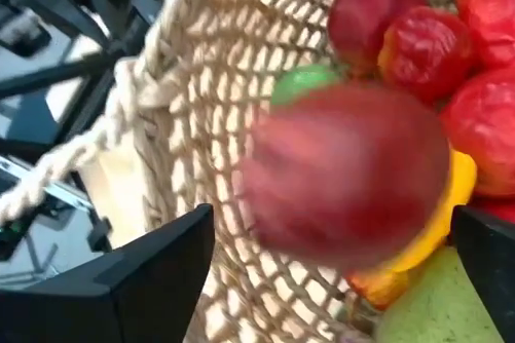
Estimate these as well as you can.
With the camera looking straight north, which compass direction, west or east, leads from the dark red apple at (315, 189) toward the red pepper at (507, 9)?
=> east
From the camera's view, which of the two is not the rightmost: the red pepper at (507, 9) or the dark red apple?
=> the dark red apple
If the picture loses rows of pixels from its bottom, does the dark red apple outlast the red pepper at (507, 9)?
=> no
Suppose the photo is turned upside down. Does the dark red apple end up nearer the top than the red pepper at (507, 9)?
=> yes
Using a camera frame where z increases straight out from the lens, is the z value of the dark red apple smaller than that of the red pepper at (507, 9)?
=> yes
